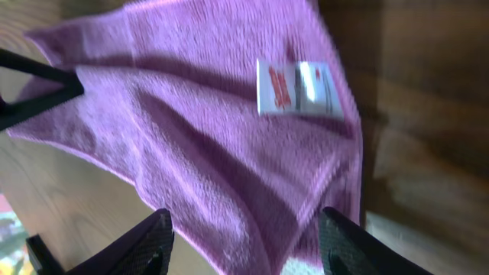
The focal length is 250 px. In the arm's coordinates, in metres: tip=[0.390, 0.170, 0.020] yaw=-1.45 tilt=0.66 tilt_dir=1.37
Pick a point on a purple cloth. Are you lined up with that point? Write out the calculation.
Purple cloth: at (243, 171)
Spot straight below the gripper: (274, 202)
Gap right in the image ~ -0.017 m
Gap up in the image ~ 0.010 m
Image right, in the arm's axes = (cos(yaw), sin(yaw)) = (cos(-1.45), sin(-1.45)) = (0.121, -0.993)
Image up, in the arm's axes = (-sin(yaw), cos(yaw)) = (0.993, 0.121)
Move = gap right * image right + gap up * image up = -0.017 * (0.121, -0.993) + 0.010 * (0.993, 0.121) = (0.008, 0.018) m
New position = tip + move = (0.390, 0.170) + (0.008, 0.018) = (0.398, 0.188) m
Length of the move = sqrt(0.008**2 + 0.018**2) = 0.01970 m
Lined up (within 0.02 m)? 0.01970 < 0.02, so yes
